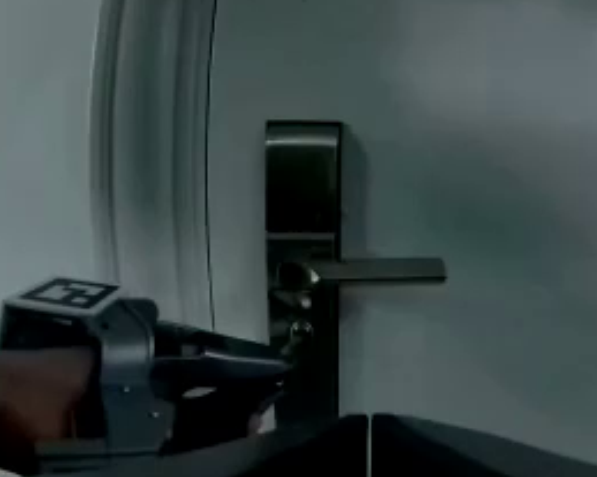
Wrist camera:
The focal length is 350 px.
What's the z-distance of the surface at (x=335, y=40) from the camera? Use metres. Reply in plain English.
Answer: The surface at (x=335, y=40) sits 0.299 metres from the camera.
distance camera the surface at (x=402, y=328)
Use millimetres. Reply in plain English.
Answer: The surface at (x=402, y=328) sits 320 millimetres from the camera.
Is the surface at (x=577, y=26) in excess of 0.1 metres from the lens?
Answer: Yes
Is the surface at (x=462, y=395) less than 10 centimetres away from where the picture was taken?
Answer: No
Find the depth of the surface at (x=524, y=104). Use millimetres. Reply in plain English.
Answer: The surface at (x=524, y=104) lies at roughly 271 millimetres from the camera.
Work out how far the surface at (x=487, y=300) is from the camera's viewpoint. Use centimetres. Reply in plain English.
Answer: The range from the camera to the surface at (x=487, y=300) is 30.1 centimetres.
